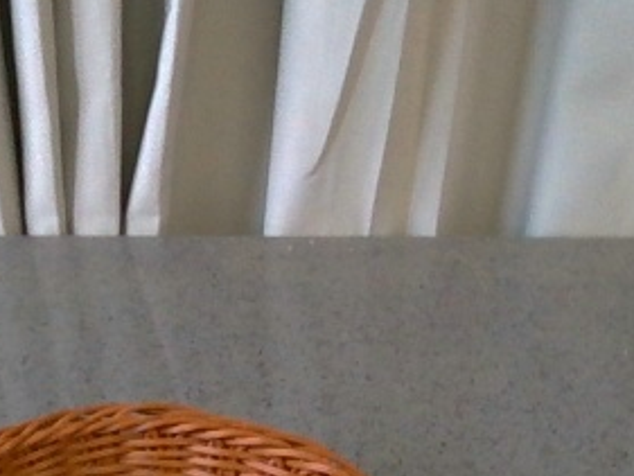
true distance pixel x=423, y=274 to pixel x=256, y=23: 20.1 centimeters
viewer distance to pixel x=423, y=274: 62.9 centimeters
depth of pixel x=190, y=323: 55.7 centimeters
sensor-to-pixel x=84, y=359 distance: 51.5 centimeters
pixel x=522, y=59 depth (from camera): 63.1 centimeters
